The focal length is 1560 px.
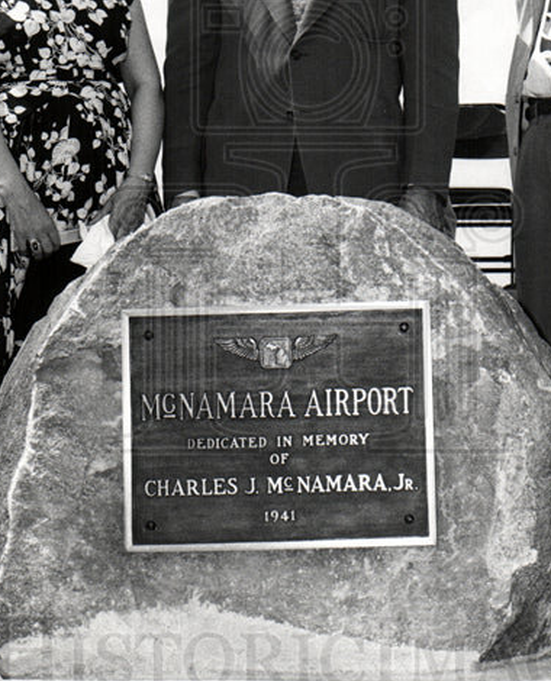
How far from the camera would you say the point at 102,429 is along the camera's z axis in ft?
10.8

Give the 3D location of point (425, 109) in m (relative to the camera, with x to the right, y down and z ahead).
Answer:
(0.34, -0.52, 3.50)

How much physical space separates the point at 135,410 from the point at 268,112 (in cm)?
76

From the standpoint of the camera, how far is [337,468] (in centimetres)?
330

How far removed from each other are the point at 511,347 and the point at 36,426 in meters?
1.00

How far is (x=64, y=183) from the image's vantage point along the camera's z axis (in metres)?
3.54

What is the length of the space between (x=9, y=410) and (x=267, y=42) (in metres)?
1.01

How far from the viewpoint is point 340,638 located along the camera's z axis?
3271mm

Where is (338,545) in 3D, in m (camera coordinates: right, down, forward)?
(0.13, 0.42, 3.28)

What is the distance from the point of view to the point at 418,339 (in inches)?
129

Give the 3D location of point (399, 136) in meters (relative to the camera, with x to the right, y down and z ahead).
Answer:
(0.28, -0.46, 3.54)

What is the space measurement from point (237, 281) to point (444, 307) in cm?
44

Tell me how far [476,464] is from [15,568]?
38.5 inches

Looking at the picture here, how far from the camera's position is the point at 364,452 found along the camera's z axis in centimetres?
329

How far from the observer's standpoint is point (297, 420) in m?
3.31

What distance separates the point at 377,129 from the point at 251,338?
0.59m

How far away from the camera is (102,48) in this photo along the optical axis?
11.8 ft

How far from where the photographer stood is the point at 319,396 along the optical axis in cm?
330
